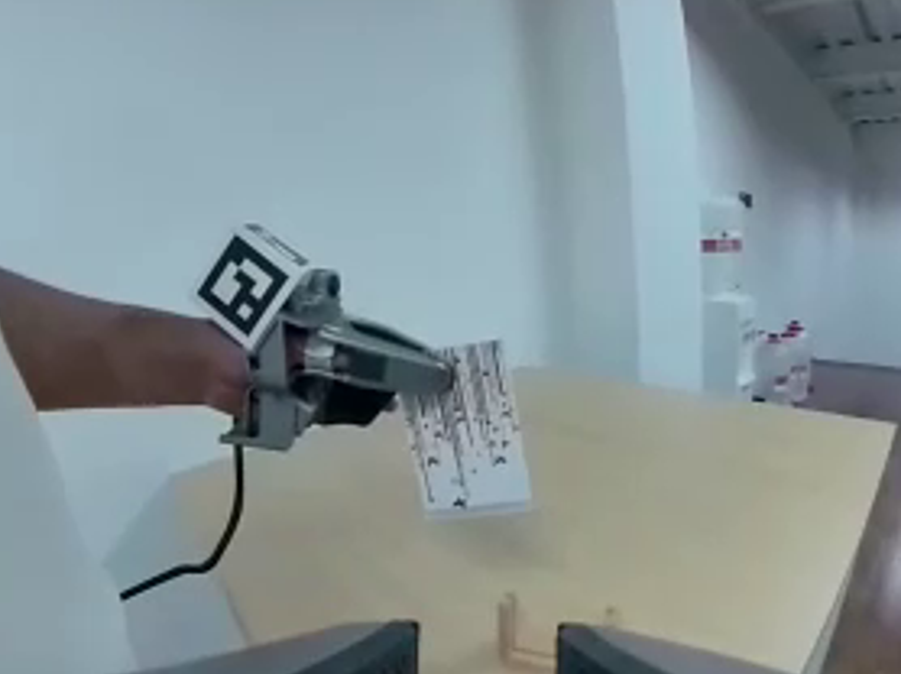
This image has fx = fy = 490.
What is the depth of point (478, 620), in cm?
44.0
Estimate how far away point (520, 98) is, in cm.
133.5
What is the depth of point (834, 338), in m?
4.40
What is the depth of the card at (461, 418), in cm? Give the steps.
Actual span ≈ 12.7 cm
Edge pixels: (447, 348), (480, 513)
Span in pixels = √((480 - 447)² + (513 - 348)²) = 168 px
Depth = focal length × actual span / span in pixels = 490 × 12.7 / 168 = 37.0 cm
